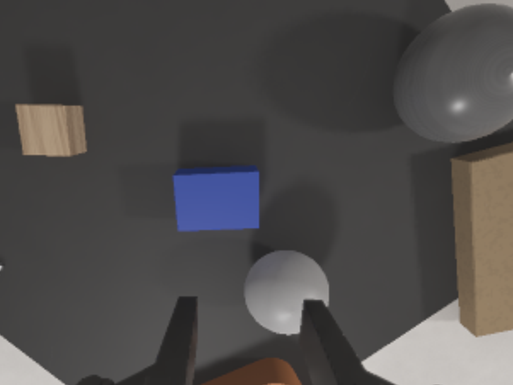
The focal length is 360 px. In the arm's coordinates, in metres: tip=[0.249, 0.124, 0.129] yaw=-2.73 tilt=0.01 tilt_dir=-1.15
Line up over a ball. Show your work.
Ball: at (283, 290)
Where the gripper would land: (237, 224)
Gap right in the image ~ 0.028 m
Gap up in the image ~ -0.033 m
Image right, in the arm's axes = (cos(yaw), sin(yaw)) = (cos(-2.73), sin(-2.73)) = (-0.916, -0.400)
Image up, in the arm's axes = (-sin(yaw), cos(yaw)) = (0.400, -0.916)
Move = gap right * image right + gap up * image up = 0.028 * (-0.916, -0.400) + (-0.033) * (0.400, -0.916) = (-0.039, 0.019) m
Goal = tip + move = (0.249, 0.124) + (-0.039, 0.019) = (0.210, 0.143) m
Length of the move = sqrt((-0.039)**2 + 0.019**2) = 0.043 m
Lined up before the move (within 0.02 m)? 0.043 >= 0.02, so no
